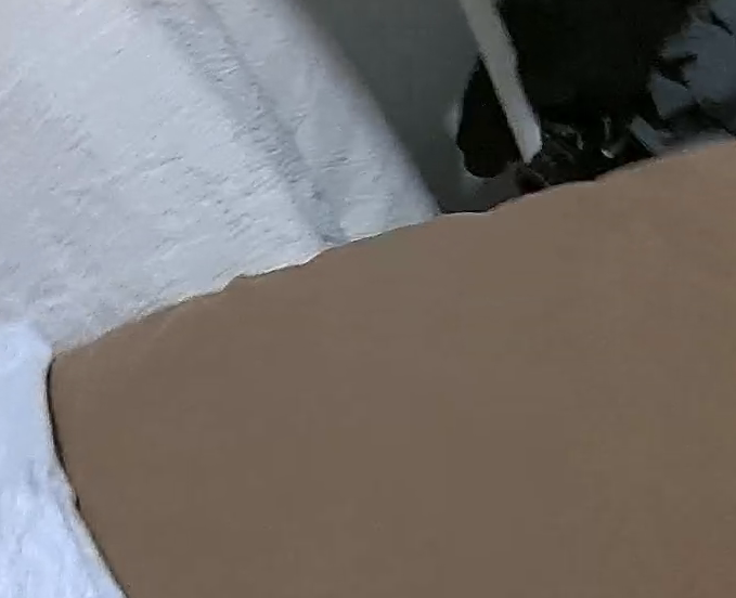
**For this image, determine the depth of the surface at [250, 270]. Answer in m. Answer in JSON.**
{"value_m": 0.481}

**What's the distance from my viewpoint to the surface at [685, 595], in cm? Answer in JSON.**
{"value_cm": 13.0}

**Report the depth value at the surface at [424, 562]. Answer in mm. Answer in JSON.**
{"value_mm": 161}

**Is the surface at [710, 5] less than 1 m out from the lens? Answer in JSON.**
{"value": true}

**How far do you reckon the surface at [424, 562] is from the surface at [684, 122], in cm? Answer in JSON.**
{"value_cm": 46.0}

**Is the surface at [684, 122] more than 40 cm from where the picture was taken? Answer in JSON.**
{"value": true}

